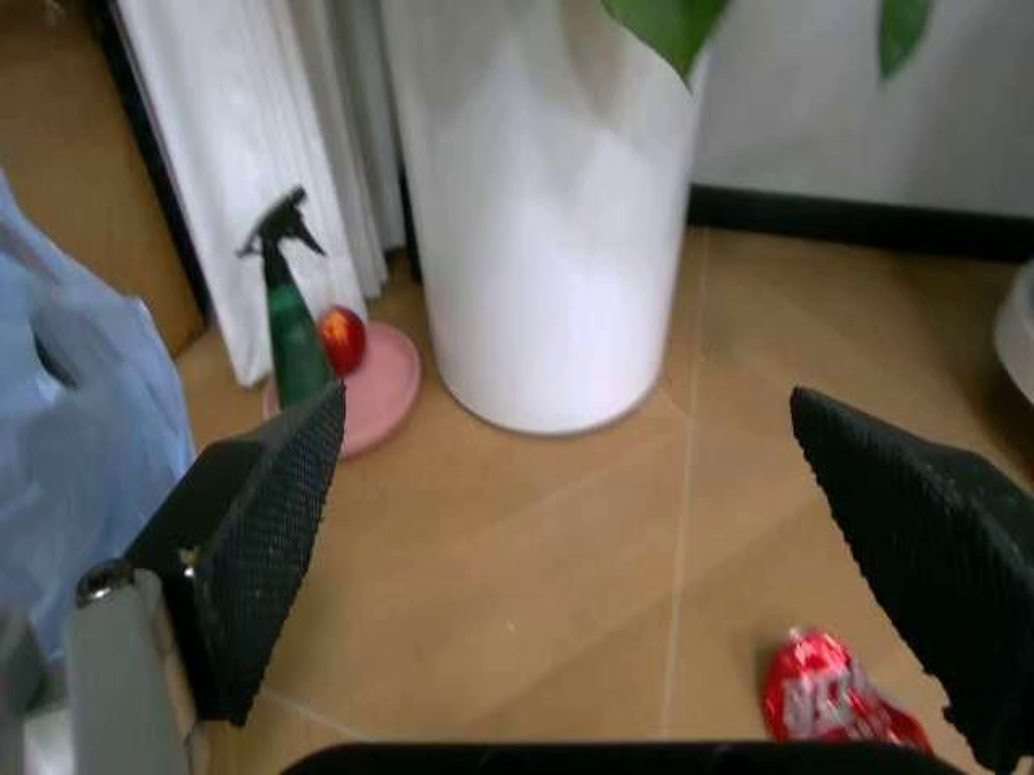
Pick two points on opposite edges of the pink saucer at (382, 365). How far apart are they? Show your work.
Physical size ≈ 17.0 cm
Edge pixels: (378, 442), (385, 324)
Apparent size = √((385 - 378)² + (442 - 324)²) = 118 px
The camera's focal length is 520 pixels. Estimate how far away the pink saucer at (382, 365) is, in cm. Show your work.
Distance from the camera = focal length · physical size / apparent size = 520 · 17.0 / 118 = 74.9 cm
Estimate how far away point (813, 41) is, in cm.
82.1
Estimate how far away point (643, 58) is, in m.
0.462
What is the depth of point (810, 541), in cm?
56.5
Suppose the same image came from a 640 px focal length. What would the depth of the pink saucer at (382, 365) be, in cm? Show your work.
Distance from the camera = focal length · physical size / apparent size = 640 · 17.0 / 118 = 92.2 cm
